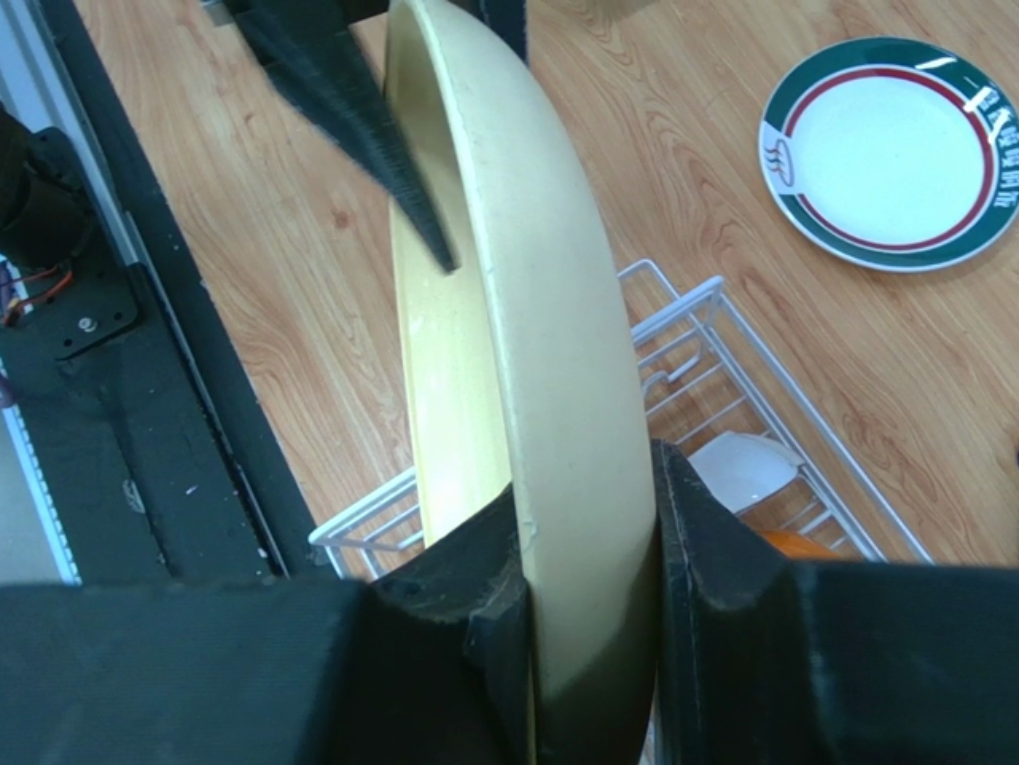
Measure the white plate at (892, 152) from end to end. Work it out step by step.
Actual size ≈ 20.3 cm
Opposite edges: (772, 93), (1018, 216)
Size in the image = √((1018 - 772)² + (216 - 93)²) = 275 px
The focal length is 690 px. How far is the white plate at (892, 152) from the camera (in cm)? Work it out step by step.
Depth = focal length × actual size / size in the image = 690 × 20.3 / 275 = 50.9 cm
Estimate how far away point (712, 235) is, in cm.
52.3
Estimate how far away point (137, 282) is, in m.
0.53
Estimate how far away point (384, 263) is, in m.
0.53
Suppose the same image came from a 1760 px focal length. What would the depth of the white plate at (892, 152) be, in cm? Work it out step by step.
Depth = focal length × actual size / size in the image = 1760 × 20.3 / 275 = 129.9 cm
